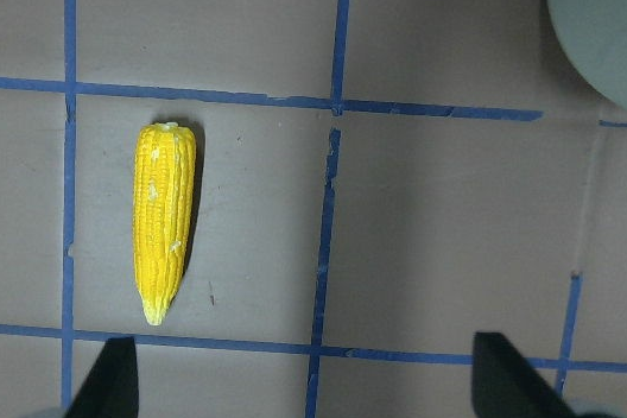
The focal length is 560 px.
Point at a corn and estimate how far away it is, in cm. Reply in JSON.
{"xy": [165, 151], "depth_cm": 43.8}
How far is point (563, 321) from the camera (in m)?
0.51
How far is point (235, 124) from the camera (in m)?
0.49
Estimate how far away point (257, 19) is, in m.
0.47
